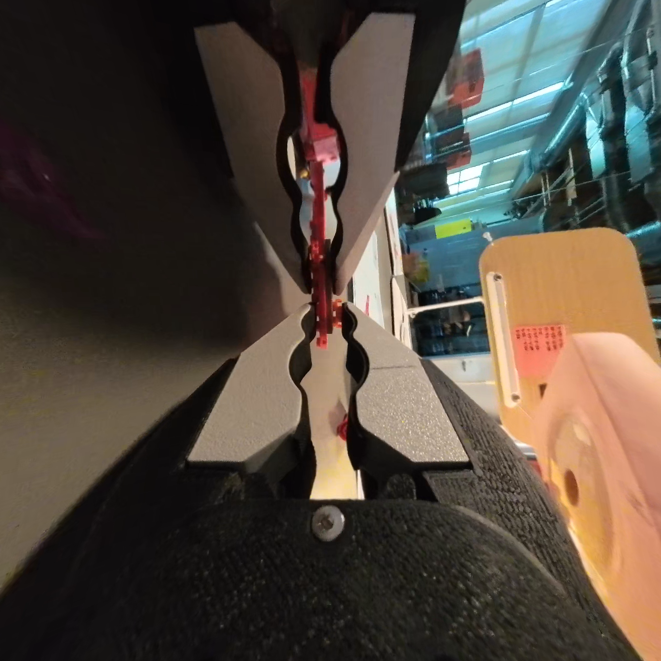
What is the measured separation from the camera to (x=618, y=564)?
15.0cm

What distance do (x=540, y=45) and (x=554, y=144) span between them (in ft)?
5.100

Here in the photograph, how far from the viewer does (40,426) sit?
0.203ft

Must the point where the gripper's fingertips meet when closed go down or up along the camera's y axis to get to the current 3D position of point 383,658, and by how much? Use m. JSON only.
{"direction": "down", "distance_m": 0.057}

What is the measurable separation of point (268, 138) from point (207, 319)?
7.1cm

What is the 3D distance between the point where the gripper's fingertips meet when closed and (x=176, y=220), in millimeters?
81

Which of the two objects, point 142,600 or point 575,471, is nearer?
point 142,600

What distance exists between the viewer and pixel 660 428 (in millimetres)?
149

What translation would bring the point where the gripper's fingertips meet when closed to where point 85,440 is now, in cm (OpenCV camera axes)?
(-6.1, 4.1, -8.4)

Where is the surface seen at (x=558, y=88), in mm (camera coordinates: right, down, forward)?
(3482, -3693, 4234)

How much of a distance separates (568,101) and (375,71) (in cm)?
638.2

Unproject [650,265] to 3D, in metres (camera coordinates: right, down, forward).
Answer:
(3.465, -0.706, 3.003)

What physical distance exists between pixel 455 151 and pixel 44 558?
18.277ft

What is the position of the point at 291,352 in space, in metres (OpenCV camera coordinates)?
(-0.014, 0.008, 0.098)

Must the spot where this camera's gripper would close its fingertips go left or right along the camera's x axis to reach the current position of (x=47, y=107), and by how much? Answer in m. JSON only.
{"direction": "left", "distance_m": 0.070}

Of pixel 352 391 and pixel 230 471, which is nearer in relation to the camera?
pixel 230 471

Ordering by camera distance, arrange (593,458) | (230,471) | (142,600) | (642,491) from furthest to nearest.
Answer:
(593,458), (642,491), (230,471), (142,600)

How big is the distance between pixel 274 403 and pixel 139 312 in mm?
50

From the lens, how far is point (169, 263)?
0.095m

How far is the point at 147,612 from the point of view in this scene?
41 mm

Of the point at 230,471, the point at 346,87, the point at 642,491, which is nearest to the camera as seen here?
the point at 230,471

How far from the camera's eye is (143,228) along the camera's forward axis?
0.088 m

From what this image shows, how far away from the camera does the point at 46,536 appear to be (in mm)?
61

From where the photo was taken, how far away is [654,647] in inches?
4.98

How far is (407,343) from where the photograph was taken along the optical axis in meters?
0.553

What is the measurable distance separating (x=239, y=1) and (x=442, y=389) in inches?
5.10

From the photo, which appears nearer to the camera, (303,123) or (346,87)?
(346,87)
